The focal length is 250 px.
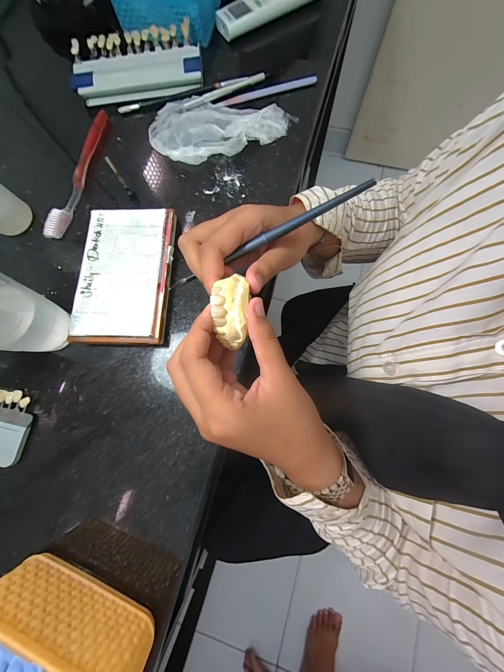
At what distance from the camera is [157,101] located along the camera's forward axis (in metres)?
0.329

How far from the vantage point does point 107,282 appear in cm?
25.3

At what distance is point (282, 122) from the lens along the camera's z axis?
0.313 meters

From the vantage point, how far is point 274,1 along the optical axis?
36.5cm

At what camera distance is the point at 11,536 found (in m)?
0.223

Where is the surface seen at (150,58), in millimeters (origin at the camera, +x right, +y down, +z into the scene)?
(-135, -367, 325)

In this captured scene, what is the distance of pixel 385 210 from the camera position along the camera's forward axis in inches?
11.13

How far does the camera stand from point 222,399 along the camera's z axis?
0.138 meters

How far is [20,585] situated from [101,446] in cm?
10.0

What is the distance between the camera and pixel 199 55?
12.64 inches

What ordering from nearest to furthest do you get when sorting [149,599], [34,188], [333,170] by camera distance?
[149,599], [34,188], [333,170]

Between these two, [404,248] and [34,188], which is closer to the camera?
[404,248]

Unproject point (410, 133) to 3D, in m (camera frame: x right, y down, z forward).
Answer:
(0.668, -0.850, 1.032)

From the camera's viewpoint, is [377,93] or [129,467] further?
[377,93]

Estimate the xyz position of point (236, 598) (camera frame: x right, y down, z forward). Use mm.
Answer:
(-57, 940, 877)

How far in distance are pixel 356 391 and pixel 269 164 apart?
282 millimetres

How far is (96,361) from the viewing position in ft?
0.842

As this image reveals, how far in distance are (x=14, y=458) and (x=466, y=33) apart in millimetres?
1488

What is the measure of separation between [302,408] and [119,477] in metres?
0.193

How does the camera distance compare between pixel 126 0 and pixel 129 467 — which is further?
pixel 126 0

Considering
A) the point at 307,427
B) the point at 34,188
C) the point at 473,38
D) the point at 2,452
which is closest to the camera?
the point at 307,427

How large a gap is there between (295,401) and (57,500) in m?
0.247

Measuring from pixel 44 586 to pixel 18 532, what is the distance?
0.065m
